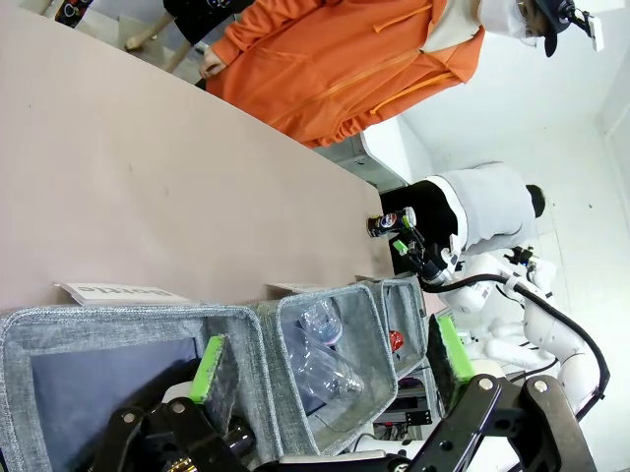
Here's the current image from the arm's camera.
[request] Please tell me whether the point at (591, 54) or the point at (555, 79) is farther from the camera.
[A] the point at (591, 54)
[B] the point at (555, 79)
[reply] B
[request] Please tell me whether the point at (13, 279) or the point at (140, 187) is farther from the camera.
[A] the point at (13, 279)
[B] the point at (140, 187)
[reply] B
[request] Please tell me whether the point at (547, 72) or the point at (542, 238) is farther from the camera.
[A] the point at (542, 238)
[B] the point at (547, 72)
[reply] A
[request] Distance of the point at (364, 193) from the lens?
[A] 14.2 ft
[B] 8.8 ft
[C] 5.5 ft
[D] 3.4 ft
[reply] D
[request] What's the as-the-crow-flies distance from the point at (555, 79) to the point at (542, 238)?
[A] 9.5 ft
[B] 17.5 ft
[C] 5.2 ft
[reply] C
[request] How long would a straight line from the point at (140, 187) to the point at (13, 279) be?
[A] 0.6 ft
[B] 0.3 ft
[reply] A
